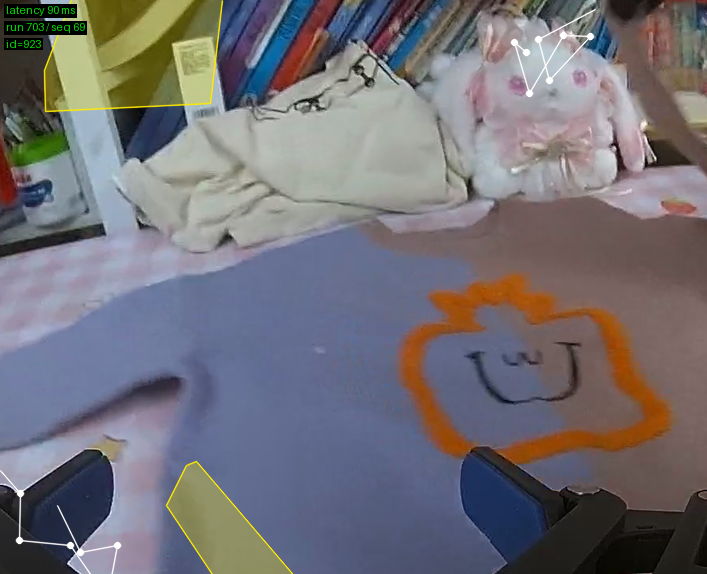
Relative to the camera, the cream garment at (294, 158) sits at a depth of 22.4 in.
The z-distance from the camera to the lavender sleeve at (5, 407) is 13.8 in.
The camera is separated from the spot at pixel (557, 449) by 10.8 in.
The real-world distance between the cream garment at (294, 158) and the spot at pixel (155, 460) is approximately 13.5 in.
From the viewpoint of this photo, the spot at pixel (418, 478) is 10.7 in away.
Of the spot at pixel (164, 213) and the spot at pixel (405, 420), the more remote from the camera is the spot at pixel (164, 213).
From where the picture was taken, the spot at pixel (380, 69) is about 23.7 in away.
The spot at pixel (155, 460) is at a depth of 12.1 in.
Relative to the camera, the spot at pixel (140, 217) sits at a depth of 22.8 in.
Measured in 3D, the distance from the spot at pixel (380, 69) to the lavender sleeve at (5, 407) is 18.8 in.
